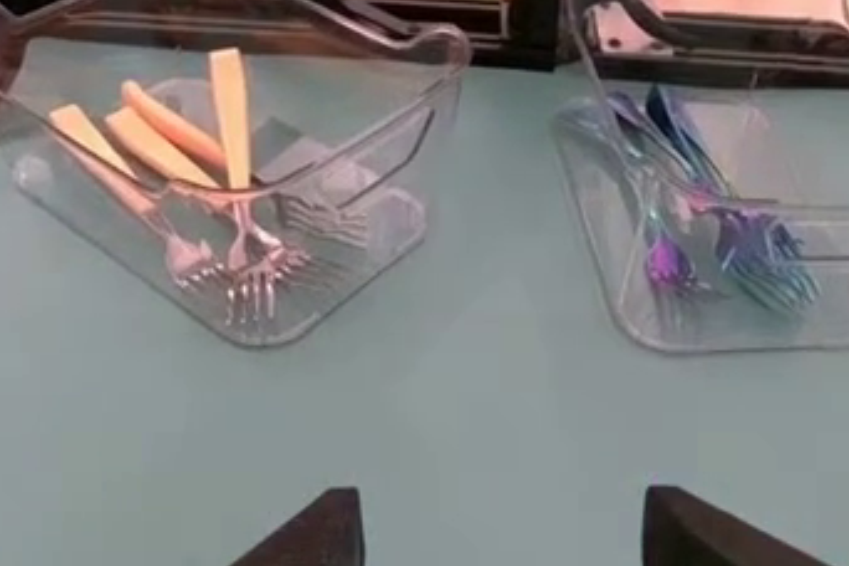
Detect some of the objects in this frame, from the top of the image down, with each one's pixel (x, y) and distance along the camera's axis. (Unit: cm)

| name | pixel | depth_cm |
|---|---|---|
| fork with wooden handle | [187, 264] | 43.3 |
| fork with wooden handle | [254, 296] | 42.1 |

